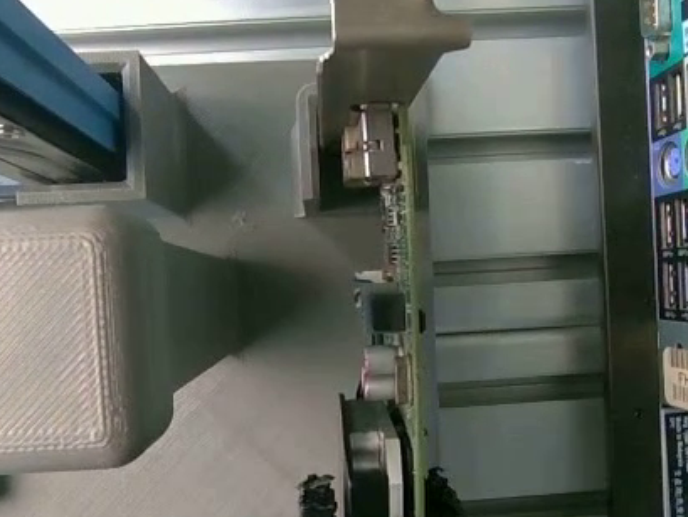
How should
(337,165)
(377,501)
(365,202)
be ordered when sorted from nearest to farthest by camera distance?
(377,501)
(337,165)
(365,202)

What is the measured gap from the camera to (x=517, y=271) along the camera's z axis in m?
0.217

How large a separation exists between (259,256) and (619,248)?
111 millimetres

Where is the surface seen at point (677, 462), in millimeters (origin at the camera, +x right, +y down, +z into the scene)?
(103, 63, 199)

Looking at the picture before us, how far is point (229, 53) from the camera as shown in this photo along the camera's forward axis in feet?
0.718

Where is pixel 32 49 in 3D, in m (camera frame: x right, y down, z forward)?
(-0.057, -0.038, 0.124)

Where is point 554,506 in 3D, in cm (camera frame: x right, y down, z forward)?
(7.0, 8.2, 21.3)

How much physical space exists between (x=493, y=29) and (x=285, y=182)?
8.4cm

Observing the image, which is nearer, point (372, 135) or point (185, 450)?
point (372, 135)

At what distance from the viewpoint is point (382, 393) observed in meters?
0.149

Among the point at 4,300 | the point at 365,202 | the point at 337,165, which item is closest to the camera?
the point at 4,300

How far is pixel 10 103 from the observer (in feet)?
0.387

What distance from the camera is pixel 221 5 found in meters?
0.219

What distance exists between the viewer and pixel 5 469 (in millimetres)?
70

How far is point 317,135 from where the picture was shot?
0.568ft

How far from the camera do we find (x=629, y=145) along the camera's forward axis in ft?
0.660

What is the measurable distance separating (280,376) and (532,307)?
85 mm

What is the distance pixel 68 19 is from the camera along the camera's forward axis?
21.8cm

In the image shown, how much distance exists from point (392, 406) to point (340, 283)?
68 millimetres

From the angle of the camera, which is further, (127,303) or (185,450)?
(185,450)

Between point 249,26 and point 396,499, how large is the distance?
0.516 feet

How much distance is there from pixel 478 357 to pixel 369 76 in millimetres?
130

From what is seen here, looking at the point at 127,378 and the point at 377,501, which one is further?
the point at 377,501
